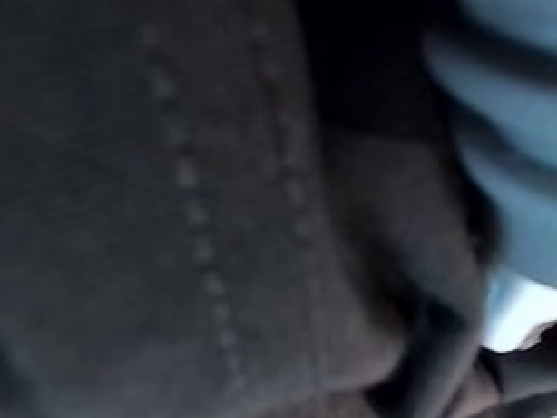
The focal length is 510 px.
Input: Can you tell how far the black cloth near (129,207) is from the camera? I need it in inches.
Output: about 2.2 inches
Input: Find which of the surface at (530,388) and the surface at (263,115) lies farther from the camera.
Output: the surface at (530,388)
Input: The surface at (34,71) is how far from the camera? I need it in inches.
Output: about 2.0 inches
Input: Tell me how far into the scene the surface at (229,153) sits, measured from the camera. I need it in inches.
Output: about 2.2 inches
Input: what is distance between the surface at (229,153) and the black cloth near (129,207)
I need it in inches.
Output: about 0.5 inches
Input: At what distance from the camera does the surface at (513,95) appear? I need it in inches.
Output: about 2.4 inches
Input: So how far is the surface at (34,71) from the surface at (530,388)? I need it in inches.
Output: about 4.5 inches
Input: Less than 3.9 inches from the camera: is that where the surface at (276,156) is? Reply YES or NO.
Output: YES
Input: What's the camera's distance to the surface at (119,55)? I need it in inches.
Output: about 2.0 inches
